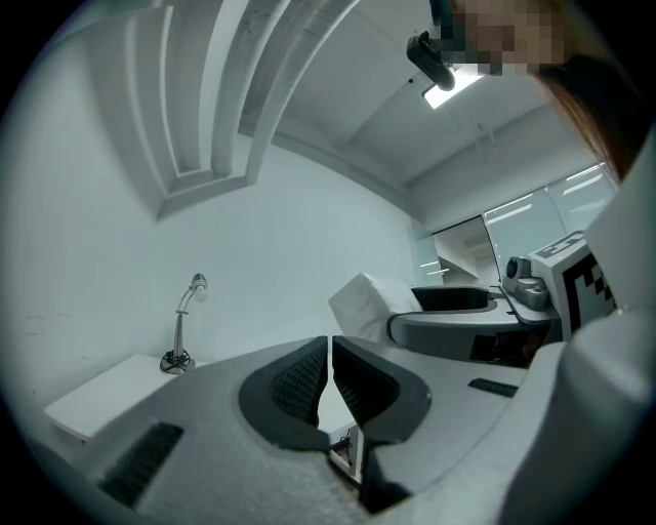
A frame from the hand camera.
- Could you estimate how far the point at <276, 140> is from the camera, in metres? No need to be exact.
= 1.41
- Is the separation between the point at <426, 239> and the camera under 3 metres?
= Yes.
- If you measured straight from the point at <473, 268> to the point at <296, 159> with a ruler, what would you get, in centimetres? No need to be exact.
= 571
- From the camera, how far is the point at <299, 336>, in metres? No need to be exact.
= 0.89
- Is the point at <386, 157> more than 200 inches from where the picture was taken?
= No.
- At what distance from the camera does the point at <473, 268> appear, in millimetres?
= 3910
